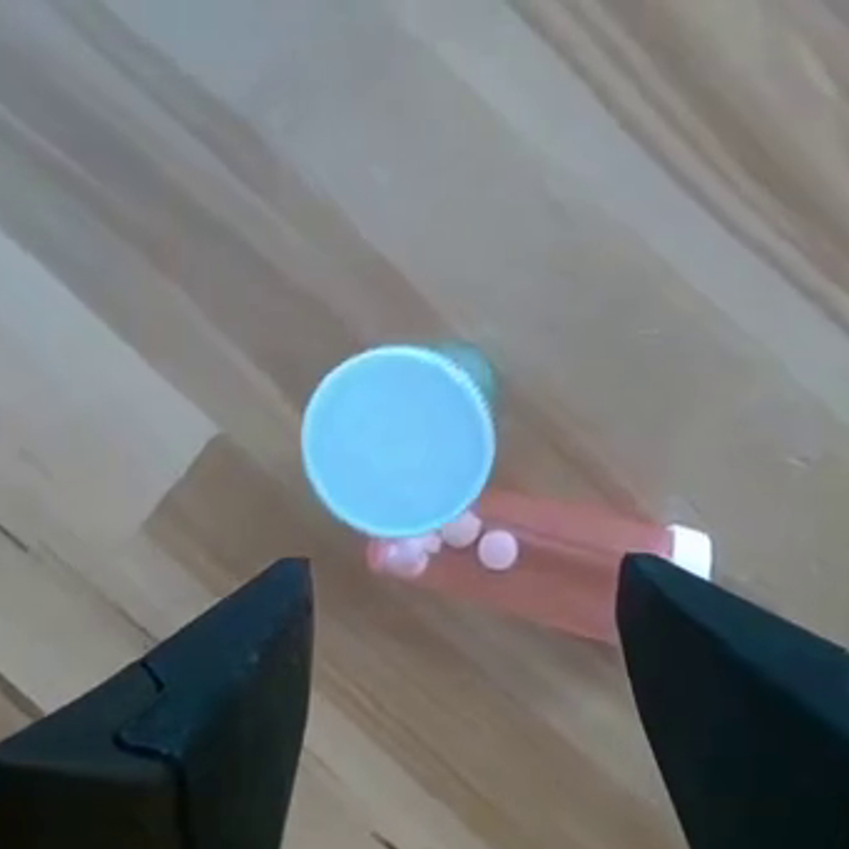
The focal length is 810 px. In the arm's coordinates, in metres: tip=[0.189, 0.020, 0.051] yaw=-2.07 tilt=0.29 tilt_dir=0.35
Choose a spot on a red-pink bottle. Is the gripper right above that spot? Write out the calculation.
Red-pink bottle: at (548, 534)
Going straight down, the gripper lands at: (519, 484)
Gap right in the picture ~ 0.006 m
Gap up in the picture ~ -0.011 m
Picture right, in the arm's axes = (cos(yaw), sin(yaw)) = (cos(-2.07), sin(-2.07)) = (-0.479, -0.878)
Picture up, in the arm's axes = (-sin(yaw), cos(yaw)) = (0.878, -0.479)
Move = gap right * picture right + gap up * picture up = 0.006 * (-0.479, -0.878) + (-0.011) * (0.878, -0.479) = (-0.013, 0.000) m
Target = tip + move = (0.189, 0.020) + (-0.013, 0.000) = (0.176, 0.020) m
Length of the move = sqrt((-0.013)**2 + 0.000**2) = 0.013 m
Lined up (within 0.02 m)? 0.013 < 0.02, so yes
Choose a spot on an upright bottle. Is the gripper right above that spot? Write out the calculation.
Upright bottle: at (397, 441)
Going straight down, the gripper lands at: (519, 484)
Gap right in the picture ~ -0.012 m
Gap up in the picture ~ 0.018 m
Picture right, in the arm's axes = (cos(yaw), sin(yaw)) = (cos(-2.07), sin(-2.07)) = (-0.479, -0.878)
Picture up, in the arm's axes = (-sin(yaw), cos(yaw)) = (0.878, -0.479)
Move = gap right * picture right + gap up * picture up = -0.012 * (-0.479, -0.878) + 0.018 * (0.878, -0.479) = (0.022, 0.002) m
Target = tip + move = (0.189, 0.020) + (0.022, 0.002) = (0.211, 0.022) m
Length of the move = sqrt(0.022**2 + 0.002**2) = 0.022 m
Lined up (within 0.02 m)? 0.022 >= 0.02, so no
